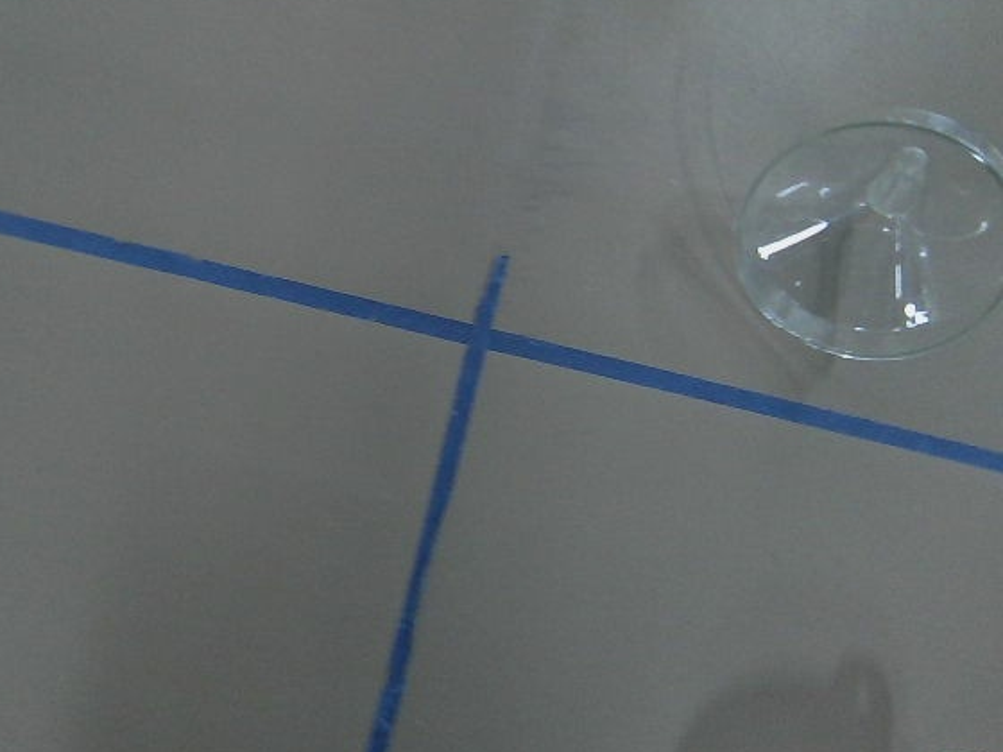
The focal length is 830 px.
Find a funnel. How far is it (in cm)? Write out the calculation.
Location: (874, 235)
Edges: (870, 120), (870, 358)
Apparent size = 358 - 120 = 238 px
True size: about 12.1 cm
Distance = focal length * true size / apparent size = 830 * 12.1 / 238 = 42.2 cm
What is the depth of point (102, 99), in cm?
36.9
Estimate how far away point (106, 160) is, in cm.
36.8
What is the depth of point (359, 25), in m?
0.385
